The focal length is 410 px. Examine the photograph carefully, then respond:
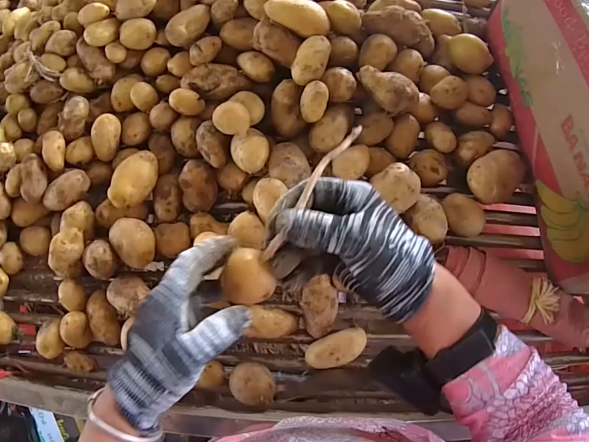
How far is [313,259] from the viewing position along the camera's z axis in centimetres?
32.1

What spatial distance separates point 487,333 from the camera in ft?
0.885

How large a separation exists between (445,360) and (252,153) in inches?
11.24

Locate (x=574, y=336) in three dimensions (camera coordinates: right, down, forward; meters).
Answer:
(0.357, 0.129, 0.408)

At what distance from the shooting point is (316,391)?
1.428ft

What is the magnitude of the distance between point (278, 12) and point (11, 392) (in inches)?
22.27

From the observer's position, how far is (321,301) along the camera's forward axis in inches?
16.77

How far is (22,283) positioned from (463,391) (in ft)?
1.854

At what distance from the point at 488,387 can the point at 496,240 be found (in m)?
0.269

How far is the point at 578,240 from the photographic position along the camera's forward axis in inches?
14.72

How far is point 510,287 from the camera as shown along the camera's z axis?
426mm

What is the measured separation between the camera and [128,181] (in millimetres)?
441

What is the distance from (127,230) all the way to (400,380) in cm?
32.2

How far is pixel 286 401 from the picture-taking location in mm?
431

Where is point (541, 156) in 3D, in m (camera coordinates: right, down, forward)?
(0.292, -0.085, 0.415)

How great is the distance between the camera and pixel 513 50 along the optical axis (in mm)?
432

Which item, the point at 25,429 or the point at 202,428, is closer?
the point at 202,428

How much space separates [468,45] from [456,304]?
1.243ft

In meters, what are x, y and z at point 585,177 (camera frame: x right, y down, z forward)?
(0.294, -0.054, 0.332)
